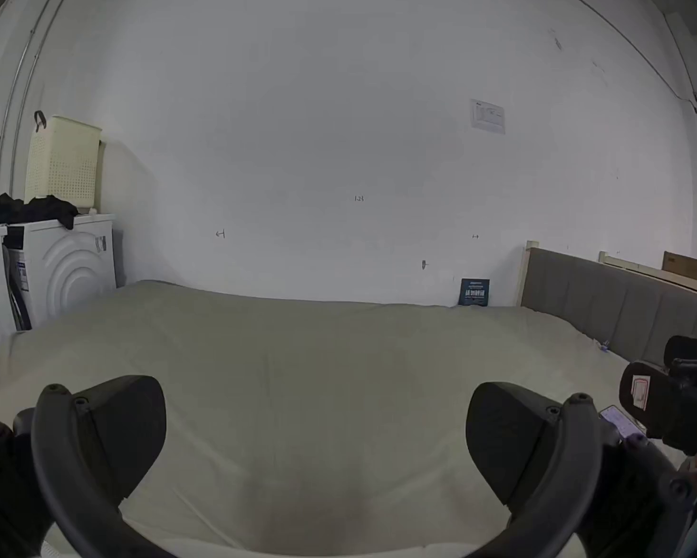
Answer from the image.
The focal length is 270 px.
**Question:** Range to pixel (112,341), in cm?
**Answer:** Approx. 54.7 cm.

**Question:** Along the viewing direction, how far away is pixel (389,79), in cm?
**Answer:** Approx. 104.5 cm.

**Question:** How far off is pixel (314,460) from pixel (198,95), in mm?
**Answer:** Approx. 1495 mm.

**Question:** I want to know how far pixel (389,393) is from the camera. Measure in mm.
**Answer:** Approx. 576 mm.

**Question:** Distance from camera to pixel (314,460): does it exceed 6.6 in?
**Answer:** Yes.

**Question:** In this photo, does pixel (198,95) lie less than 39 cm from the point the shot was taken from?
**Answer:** No.

